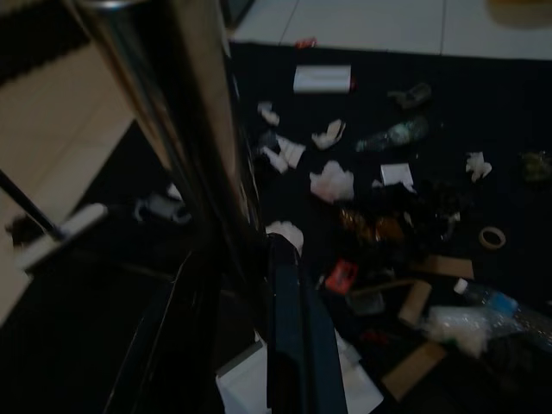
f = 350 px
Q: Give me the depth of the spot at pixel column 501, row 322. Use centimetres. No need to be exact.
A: Its depth is about 51 cm.
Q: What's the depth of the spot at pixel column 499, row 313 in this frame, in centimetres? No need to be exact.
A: Estimated at 52 cm.
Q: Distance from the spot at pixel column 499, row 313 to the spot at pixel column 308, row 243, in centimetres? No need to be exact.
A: Roughly 33 cm in a straight line.
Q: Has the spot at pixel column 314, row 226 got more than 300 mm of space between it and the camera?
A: yes
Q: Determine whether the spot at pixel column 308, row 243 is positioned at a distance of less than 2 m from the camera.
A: yes
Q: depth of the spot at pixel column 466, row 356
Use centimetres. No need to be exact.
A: Roughly 54 cm.
